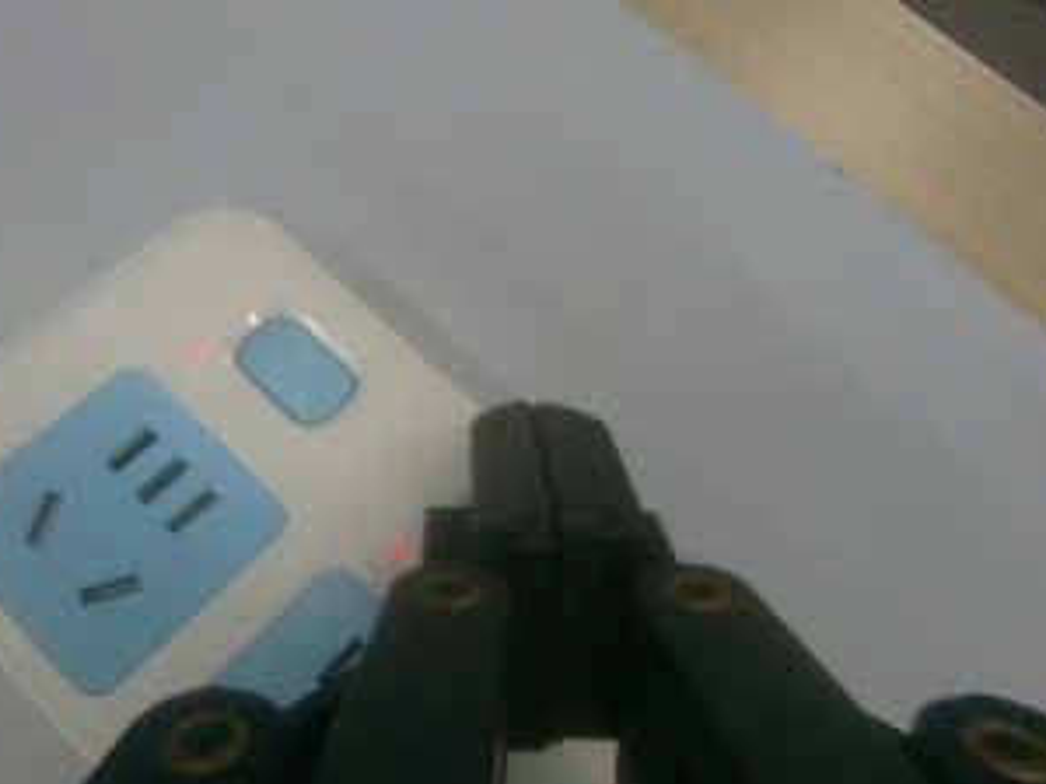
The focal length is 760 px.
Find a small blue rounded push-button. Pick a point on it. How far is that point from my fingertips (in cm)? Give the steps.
Where the fingertips would meet: at (524, 464), depth: about 11.2 cm
Small blue rounded push-button: at (302, 372), depth: about 11.5 cm
Forward = object depth - fingertip depth = 11.5 - 11.2 = 0.3 cm
Right of the fingertips: about -3.3 cm
Down from the fingertips: about -1.4 cm
Total distance = sqrt(forward^2 + right^2 + down^2) = sqrt(0.3^2 + (-3.3)^2 + (-1.4)^2) = 3.6 cm
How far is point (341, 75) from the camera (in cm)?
17.3
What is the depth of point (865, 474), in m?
0.157
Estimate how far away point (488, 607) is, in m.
0.069
